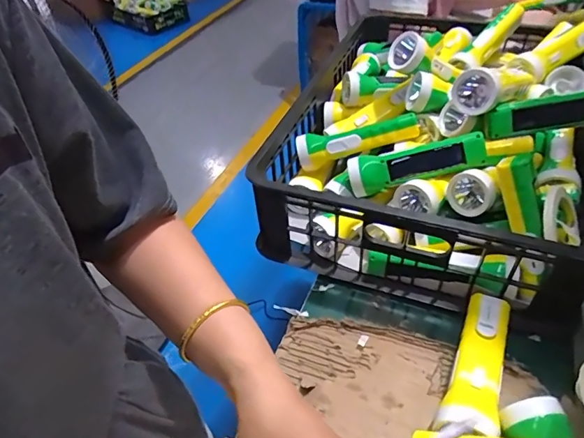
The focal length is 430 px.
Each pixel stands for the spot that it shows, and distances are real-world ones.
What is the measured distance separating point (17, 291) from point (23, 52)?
0.121 metres

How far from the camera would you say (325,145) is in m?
0.583

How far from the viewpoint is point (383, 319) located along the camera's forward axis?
50.9 centimetres

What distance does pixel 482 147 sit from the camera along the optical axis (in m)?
0.522

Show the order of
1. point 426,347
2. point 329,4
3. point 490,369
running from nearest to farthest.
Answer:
point 490,369 → point 426,347 → point 329,4

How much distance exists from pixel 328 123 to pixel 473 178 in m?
0.261

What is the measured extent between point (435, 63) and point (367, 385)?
0.426 meters

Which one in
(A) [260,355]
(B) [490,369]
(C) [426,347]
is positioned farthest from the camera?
(C) [426,347]

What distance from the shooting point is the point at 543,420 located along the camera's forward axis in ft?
1.201

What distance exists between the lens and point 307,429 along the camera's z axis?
27.8 centimetres

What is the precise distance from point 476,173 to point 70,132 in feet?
1.372

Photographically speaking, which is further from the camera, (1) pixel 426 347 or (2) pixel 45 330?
(1) pixel 426 347

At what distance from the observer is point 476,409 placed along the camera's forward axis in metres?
0.375

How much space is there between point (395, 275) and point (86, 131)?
386 mm

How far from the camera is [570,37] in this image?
66.7 cm

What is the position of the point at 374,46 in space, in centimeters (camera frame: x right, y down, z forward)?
(15.2, -32.1, 79.6)

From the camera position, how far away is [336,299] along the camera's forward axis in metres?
0.534

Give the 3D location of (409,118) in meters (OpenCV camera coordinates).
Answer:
(0.157, -0.133, 0.570)

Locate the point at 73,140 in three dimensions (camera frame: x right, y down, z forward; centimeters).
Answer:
(-12.8, -4.6, 25.2)

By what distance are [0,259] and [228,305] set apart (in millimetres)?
167

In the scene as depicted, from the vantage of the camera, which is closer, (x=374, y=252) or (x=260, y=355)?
(x=260, y=355)

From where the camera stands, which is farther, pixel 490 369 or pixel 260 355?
pixel 490 369

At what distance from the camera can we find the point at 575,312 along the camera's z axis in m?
0.474
